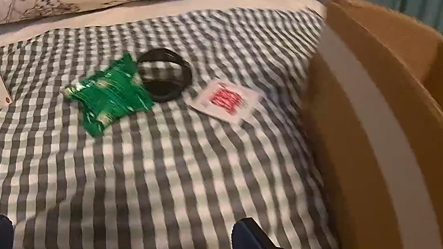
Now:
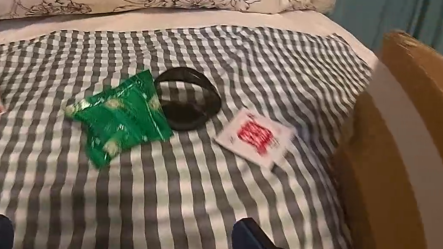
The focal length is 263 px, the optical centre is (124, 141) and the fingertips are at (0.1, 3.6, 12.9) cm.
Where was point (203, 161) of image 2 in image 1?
[181, 124]
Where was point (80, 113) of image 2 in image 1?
[76, 93]
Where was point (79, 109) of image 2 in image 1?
[75, 90]
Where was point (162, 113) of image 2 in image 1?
[144, 88]
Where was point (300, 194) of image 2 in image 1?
[266, 142]
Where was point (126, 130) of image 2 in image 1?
[115, 104]
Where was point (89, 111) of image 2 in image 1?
[83, 92]
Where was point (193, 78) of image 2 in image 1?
[169, 57]
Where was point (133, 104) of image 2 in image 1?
[119, 82]
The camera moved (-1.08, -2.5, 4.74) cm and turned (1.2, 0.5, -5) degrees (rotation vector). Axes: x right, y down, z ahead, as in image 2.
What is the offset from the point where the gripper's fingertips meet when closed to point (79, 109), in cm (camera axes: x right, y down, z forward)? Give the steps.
Same point in image 1: (75, 90)
Lens distortion: small
With the camera's turn undone = (75, 90) rotated by (-1.2, -0.5, 5) degrees = (77, 91)
Shift in y = 91 − 109 = -18 px
Pixels from centre = 91 − 141 = -50 px
Depth = (focal length × move down − pixels from centre × move ahead) / shift = (263 × (-2.5) − (-50) × 4.74) / (-18) = (-657.5 − (-237)) / (-18) = -420.5 / (-18) = 23.4 cm
Right of the camera = (x − centre x) × depth / focal length = (79 − 124) × 23.4 / 263 = -4.0 cm
Down from the camera = (y − centre y) × depth / focal length = (109 − 141) × 23.4 / 263 = -2.8 cm
From the fingertips = (right, down, depth) − fingertips = (-4.0, -2.8, 23.4) − (0.1, 3.6, 12.9) = (-4.1, -6.4, 10.5) cm
Between the fingers? no
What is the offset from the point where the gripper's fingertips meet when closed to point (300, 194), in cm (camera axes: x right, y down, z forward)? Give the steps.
Same point in image 1: (266, 142)
Lens distortion: too large to triangulate
Estimated depth ≈ 17.6 cm
Right of the camera ≈ 14.3 cm
Down from the camera ≈ 4.3 cm
From the fingertips = (right, down, depth) − fingertips = (14.3, 4.3, 17.6) − (0.1, 3.6, 12.9) = (14.2, 0.7, 4.7) cm
Between the fingers? no
